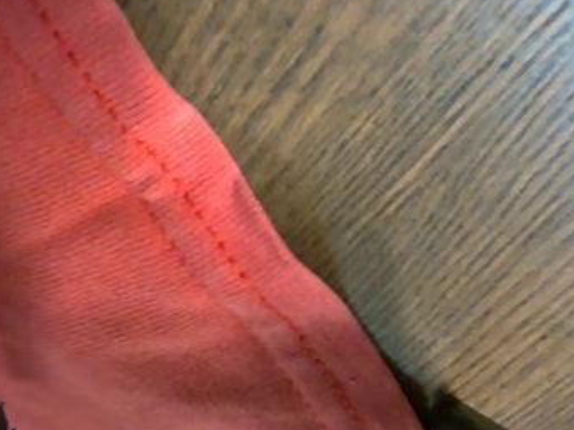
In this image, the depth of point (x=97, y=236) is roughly 3 in.
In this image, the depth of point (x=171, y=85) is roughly 3 in.
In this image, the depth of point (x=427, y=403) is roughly 4 in.
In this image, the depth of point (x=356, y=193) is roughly 3 in.
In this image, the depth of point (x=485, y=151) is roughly 3 in.
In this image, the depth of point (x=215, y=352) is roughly 4 in.
